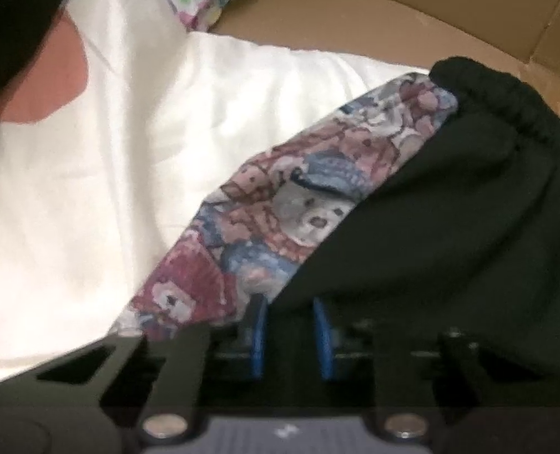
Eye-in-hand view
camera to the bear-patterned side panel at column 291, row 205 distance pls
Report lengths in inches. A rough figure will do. 7 inches
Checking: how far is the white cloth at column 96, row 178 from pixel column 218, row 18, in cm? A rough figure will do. 20 centimetres
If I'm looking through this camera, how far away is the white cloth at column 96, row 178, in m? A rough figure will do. 0.16 metres
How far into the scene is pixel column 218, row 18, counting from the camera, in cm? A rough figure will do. 29 centimetres
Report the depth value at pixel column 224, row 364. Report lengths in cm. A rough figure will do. 10 centimetres
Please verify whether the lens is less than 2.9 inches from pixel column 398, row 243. no
